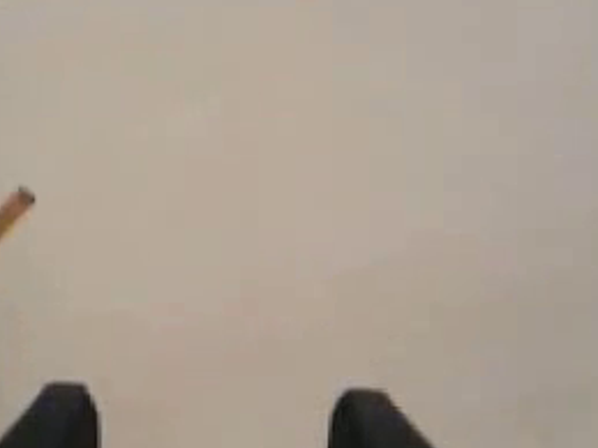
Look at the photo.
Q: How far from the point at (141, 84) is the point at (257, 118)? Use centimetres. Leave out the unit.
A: 4.5
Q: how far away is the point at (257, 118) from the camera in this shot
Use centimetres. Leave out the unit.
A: 38.9
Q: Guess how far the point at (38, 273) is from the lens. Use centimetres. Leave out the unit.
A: 37.3
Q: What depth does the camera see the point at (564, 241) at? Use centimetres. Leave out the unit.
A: 36.0
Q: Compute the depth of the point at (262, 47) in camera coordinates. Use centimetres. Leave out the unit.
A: 40.2
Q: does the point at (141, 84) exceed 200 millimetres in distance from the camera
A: yes
